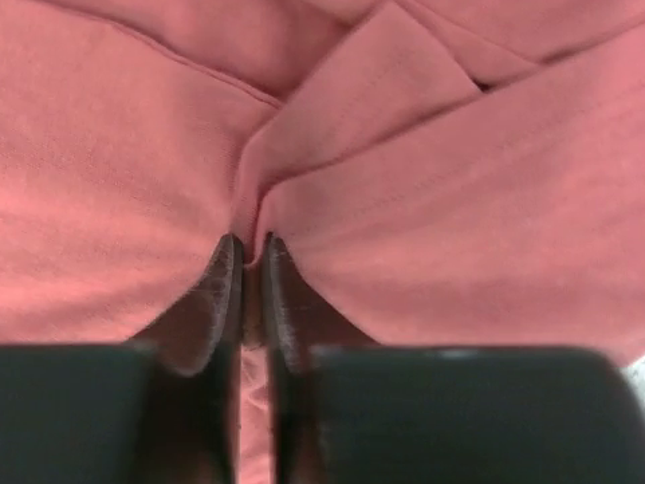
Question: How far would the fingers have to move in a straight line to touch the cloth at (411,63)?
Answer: Roughly 6.6 centimeters

